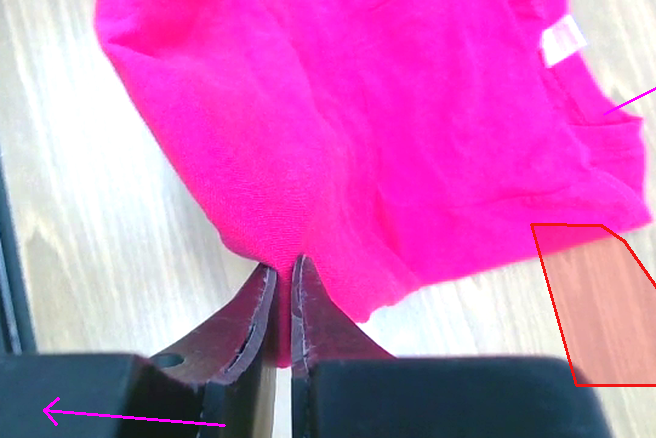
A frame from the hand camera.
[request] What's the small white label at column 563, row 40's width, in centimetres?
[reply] 3.1cm
